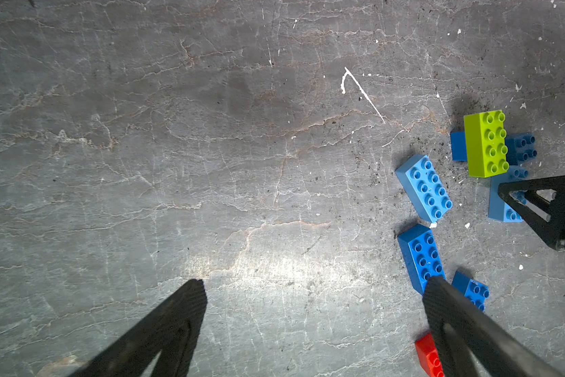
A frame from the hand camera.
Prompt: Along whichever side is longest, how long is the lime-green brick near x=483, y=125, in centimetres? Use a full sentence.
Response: The estimated length of the lime-green brick near x=483, y=125 is 6.3 centimetres.

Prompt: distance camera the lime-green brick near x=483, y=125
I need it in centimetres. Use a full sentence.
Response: Relative to the camera, the lime-green brick near x=483, y=125 sits at a depth of 23.5 centimetres.

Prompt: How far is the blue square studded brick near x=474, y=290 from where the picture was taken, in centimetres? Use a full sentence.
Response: The camera is separated from the blue square studded brick near x=474, y=290 by 26.2 centimetres.

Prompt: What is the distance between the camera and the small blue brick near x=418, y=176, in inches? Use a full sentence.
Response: From the lens, the small blue brick near x=418, y=176 is about 9.3 inches away.

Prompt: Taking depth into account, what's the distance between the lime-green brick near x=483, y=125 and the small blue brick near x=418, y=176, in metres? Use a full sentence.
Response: From the lime-green brick near x=483, y=125 to the small blue brick near x=418, y=176 it is 0.083 metres.

